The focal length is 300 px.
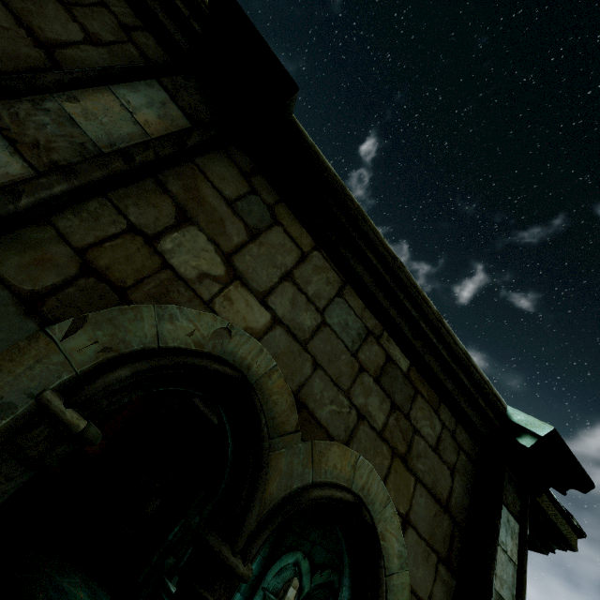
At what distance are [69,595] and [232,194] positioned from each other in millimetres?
9094

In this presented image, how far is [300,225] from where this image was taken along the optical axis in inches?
90.8

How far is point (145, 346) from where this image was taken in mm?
1425

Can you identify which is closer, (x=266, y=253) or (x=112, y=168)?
(x=112, y=168)

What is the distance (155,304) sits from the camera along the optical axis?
1510mm

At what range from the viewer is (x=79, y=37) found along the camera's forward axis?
1.71 m

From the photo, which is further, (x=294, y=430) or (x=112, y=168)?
(x=294, y=430)

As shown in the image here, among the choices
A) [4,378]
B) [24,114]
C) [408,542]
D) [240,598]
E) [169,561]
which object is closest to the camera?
[4,378]

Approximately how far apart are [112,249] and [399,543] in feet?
7.97

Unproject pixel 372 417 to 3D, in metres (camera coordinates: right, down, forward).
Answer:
(0.52, 0.84, 2.14)

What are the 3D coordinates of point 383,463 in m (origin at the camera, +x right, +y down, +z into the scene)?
(0.58, 1.12, 2.06)

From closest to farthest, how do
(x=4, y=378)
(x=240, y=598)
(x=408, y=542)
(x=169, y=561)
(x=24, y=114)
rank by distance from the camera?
(x=4, y=378), (x=24, y=114), (x=408, y=542), (x=240, y=598), (x=169, y=561)

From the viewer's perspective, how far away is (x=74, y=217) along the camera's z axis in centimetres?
142

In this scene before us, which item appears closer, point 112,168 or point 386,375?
point 112,168

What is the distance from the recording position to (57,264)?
132 cm

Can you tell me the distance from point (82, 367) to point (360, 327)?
5.79 ft

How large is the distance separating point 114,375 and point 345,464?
1.41 meters

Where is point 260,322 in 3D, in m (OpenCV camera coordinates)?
(-0.24, 0.14, 1.83)

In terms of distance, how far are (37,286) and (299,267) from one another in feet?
4.70

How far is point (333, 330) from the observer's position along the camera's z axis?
7.14ft

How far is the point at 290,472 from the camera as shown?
1643mm

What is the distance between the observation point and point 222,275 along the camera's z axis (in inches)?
69.8

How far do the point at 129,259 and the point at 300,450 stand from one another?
138 cm
